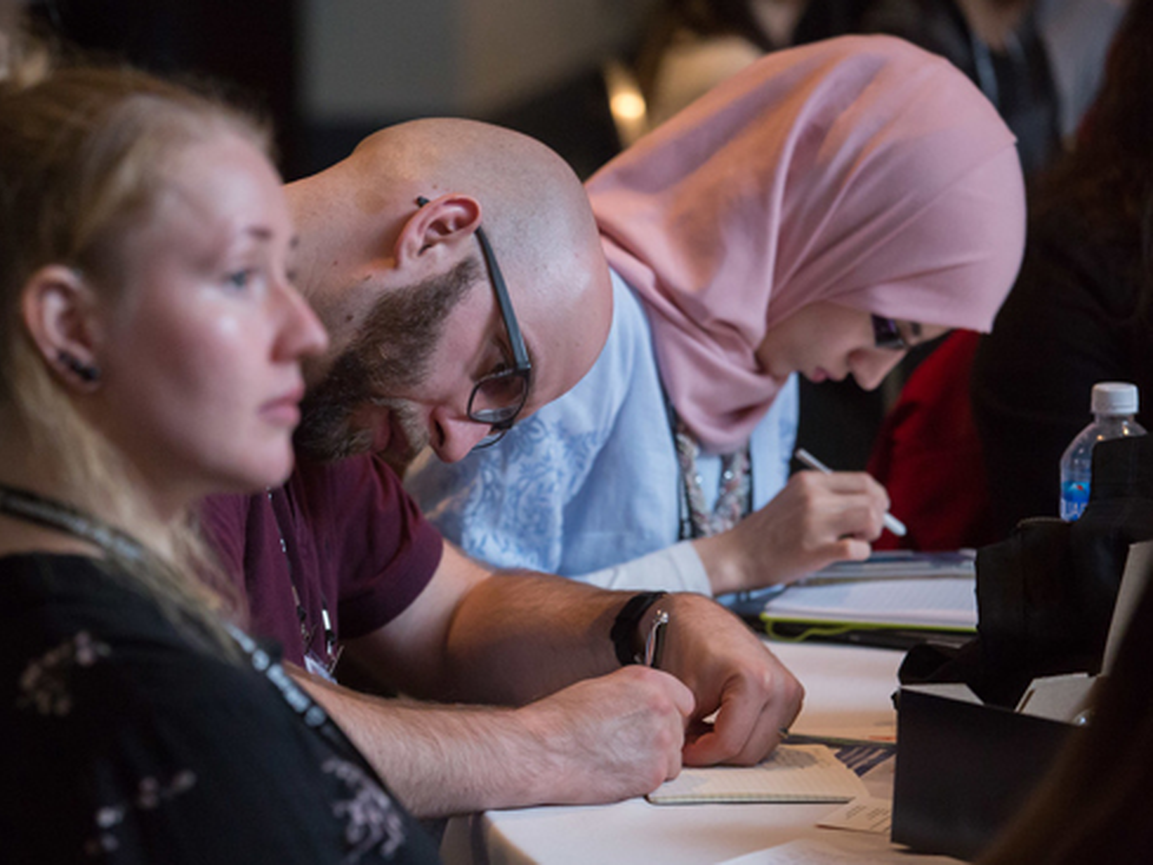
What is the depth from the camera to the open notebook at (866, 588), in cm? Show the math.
Edge pixels: (758, 612), (976, 605)
Actual size across the line of sight ≈ 16.5 cm
Apparent size = √((976 - 758)² + (612 - 605)²) = 218 px
Focal length ≈ 4210 px
Depth = focal length × actual size / apparent size = 4210 × 16.5 / 218 = 318.6 cm
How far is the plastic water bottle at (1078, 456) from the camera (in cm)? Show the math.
Edge pixels: (1131, 383), (1070, 521)
Actual size across the line of sight ≈ 11.4 cm
Apparent size = √((1131 - 1070)² + (521 - 383)²) = 151 px
Depth = focal length × actual size / apparent size = 4210 × 11.4 / 151 = 317.8 cm
